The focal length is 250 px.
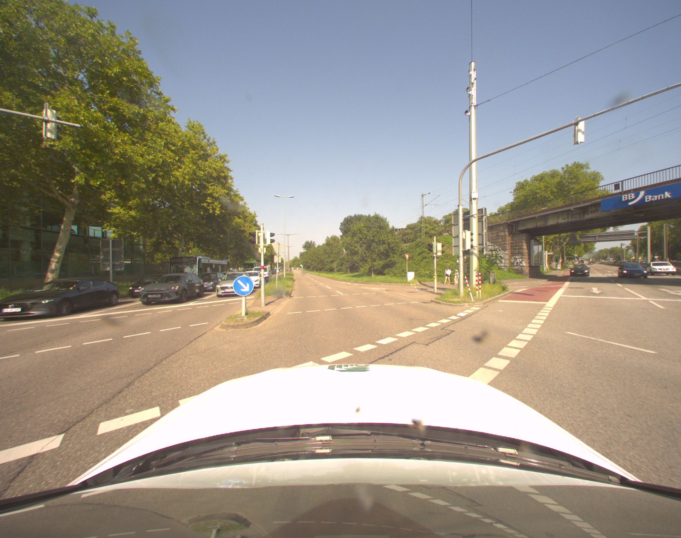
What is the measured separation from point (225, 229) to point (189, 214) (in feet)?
14.1

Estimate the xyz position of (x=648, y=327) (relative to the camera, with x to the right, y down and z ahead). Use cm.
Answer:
(723, 143, 608)

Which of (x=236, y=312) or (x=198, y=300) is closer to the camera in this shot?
(x=236, y=312)

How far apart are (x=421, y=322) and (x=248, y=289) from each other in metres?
5.16

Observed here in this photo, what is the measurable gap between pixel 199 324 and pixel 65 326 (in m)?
4.35

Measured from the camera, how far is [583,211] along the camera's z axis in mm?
21606

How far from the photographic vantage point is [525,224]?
27250 mm

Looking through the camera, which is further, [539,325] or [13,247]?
[13,247]

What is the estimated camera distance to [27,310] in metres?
9.07

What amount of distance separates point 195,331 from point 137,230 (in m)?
26.1

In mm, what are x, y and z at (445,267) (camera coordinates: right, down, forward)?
(11008, 16, 27863)

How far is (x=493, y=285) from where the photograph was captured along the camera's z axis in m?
13.7

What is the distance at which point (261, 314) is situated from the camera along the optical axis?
8.00 meters

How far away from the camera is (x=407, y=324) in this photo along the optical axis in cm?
701

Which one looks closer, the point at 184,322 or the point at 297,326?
the point at 297,326

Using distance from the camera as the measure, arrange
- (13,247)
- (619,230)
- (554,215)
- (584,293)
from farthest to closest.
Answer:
(619,230), (13,247), (554,215), (584,293)

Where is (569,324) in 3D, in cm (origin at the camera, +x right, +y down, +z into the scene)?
(585, 147, 663)

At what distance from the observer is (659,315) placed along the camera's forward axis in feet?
24.7

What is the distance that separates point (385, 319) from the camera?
7.67m

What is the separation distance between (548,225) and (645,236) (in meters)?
41.4

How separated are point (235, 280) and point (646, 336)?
32.7 ft

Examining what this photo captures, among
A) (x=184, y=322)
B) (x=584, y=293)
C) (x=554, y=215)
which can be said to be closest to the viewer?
(x=184, y=322)

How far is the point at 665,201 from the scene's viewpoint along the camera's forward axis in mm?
17001
